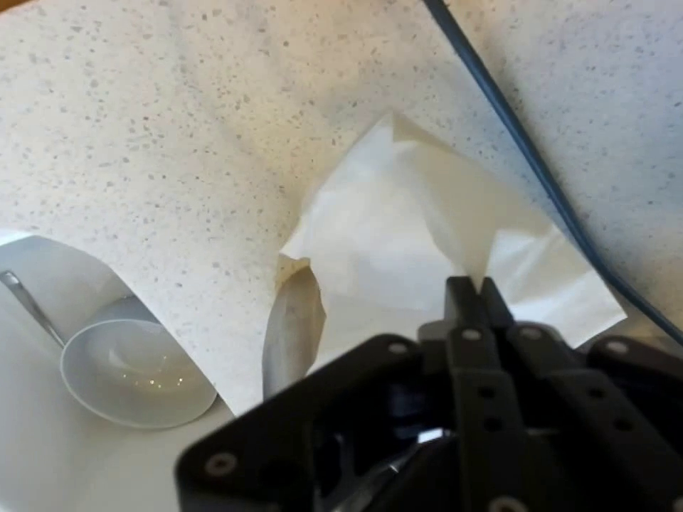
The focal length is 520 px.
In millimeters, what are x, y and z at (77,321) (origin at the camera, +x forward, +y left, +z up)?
(655, 320, -79)

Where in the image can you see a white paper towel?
(377,235)

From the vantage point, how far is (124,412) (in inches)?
25.97

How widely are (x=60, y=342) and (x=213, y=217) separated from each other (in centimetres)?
43.4

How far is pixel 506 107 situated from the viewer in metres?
0.296

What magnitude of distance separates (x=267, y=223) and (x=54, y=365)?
0.463 m

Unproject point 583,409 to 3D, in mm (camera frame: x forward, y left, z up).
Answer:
(91, -43, -28)

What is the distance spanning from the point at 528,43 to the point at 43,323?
624mm

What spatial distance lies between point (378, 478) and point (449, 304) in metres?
0.054

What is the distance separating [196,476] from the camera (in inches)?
3.32

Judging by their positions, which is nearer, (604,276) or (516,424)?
(516,424)

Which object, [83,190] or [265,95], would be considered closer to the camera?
[265,95]

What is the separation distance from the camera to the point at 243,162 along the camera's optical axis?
329 mm

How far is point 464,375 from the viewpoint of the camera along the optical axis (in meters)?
0.103

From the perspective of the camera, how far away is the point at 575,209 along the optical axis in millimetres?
350

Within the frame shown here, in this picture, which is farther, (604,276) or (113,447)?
(113,447)

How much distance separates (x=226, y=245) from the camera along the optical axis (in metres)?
0.361

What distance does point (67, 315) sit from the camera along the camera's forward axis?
0.652 m
